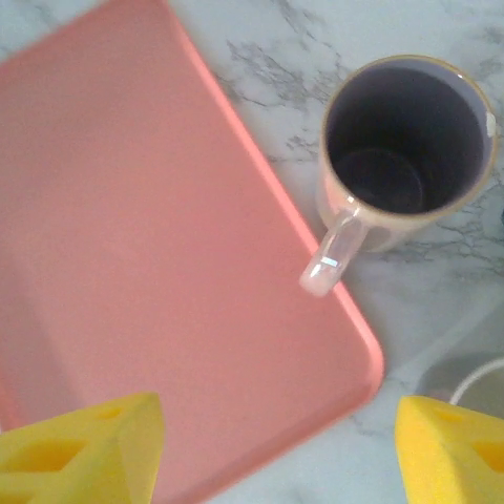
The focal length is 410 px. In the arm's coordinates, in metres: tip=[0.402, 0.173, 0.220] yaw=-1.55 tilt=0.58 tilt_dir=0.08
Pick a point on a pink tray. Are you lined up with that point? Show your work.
Pink tray: at (119, 231)
Where the gripper would land: (291, 348)
Gap right in the image ≈ -0.135 m
Gap up in the image ≈ 0.089 m
Image right, in the arm's axes = (cos(yaw), sin(yaw)) = (cos(-1.55), sin(-1.55)) = (0.021, -1.000)
Image up, in the arm's axes = (-sin(yaw), cos(yaw)) = (1.000, 0.021)
Move = gap right × image right + gap up × image up = -0.135 × (0.021, -1.000) + 0.089 × (1.000, 0.021) = (0.086, 0.137) m
New position = tip + move = (0.402, 0.173) + (0.086, 0.137) = (0.488, 0.310) m
Distance to move = √(0.086² + 0.137²) = 0.162 m
Lined up (within 0.02 m)? 0.162 ≥ 0.02, so no
